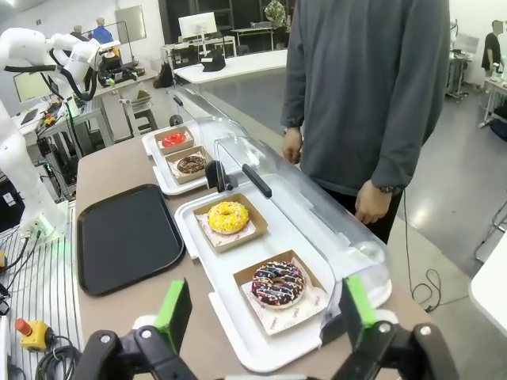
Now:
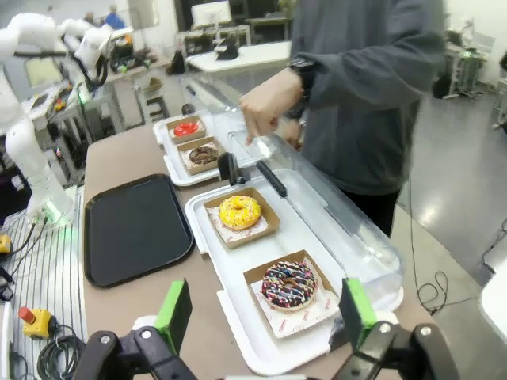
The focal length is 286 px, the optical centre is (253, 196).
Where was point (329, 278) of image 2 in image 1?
[317, 275]
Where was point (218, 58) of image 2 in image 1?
[204, 70]
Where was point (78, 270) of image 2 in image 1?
[73, 282]
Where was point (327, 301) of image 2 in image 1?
[316, 297]
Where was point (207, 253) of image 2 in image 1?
[197, 258]
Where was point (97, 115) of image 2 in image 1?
[85, 129]
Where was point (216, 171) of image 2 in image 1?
[204, 179]
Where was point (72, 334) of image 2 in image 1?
[69, 344]
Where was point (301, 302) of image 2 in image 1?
[290, 299]
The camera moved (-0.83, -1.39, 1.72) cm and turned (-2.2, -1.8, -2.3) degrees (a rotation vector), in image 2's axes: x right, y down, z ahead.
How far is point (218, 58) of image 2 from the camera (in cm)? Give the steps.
Match in image 1: (204, 70)
Lens distortion: too large to triangulate
Depth by eye ~ 191.4 cm
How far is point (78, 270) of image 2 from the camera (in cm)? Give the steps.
Match in image 1: (73, 282)
Lens distortion: too large to triangulate
Depth by eye ~ 73.6 cm
